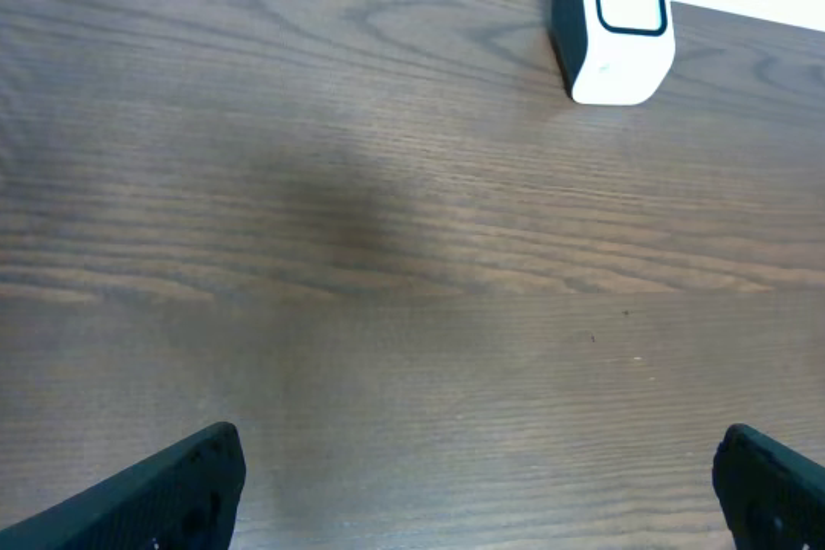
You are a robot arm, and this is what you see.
- Hand cam up/down from the gripper axis for the white barcode scanner at pixel [613, 32]: Up.
- L/R offset from the gripper to the white barcode scanner at pixel [613, 32]: Right 11 cm.
- the white barcode scanner at pixel [613, 32] camera depth: 40 cm.
